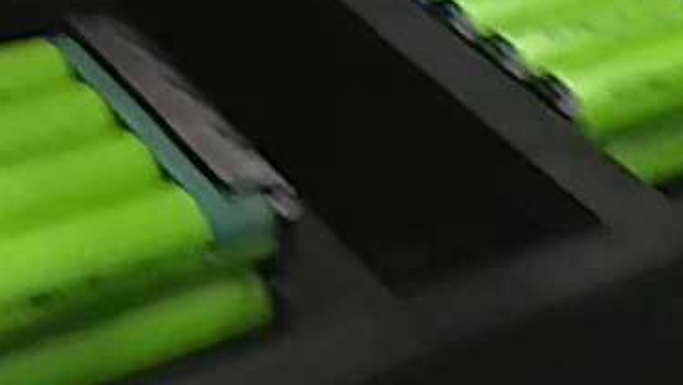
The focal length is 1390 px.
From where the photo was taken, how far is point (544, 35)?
59.8 cm

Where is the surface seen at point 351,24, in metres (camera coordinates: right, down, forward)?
(0.004, -0.061, 0.505)

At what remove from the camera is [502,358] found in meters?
0.382

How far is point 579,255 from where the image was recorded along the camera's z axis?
40.2 cm

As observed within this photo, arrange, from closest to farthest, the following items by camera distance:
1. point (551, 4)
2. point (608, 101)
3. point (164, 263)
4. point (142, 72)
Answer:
1. point (164, 263)
2. point (142, 72)
3. point (608, 101)
4. point (551, 4)

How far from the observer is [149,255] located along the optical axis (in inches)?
17.50

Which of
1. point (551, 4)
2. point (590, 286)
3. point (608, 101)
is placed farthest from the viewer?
point (551, 4)

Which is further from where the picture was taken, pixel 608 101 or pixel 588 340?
pixel 608 101

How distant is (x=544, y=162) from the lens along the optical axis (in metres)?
0.438

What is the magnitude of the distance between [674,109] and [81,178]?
27.1 centimetres

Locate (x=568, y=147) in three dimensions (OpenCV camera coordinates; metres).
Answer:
(0.072, -0.014, 0.444)

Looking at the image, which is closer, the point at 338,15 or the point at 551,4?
the point at 338,15

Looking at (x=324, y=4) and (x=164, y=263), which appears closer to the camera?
(x=164, y=263)

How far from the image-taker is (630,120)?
0.574 m

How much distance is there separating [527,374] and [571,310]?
23 millimetres

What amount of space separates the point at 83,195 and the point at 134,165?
0.071ft

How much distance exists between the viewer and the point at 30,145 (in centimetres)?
47.9

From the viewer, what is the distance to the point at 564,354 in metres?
0.398

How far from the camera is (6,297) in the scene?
42.5 centimetres

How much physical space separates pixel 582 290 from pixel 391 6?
0.164 m

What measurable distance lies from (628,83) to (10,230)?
0.859 feet

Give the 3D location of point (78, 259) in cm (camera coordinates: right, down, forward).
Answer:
(-8.2, 2.1, 43.8)

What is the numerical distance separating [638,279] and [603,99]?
0.170m
